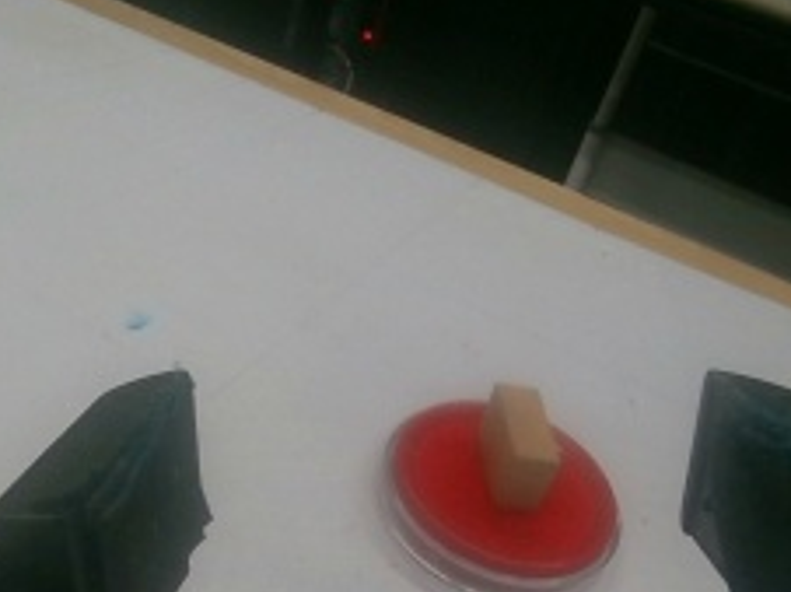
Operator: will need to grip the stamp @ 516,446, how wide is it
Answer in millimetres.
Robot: 24
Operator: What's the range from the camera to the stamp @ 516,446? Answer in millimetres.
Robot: 227
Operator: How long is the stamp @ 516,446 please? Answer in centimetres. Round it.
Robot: 4
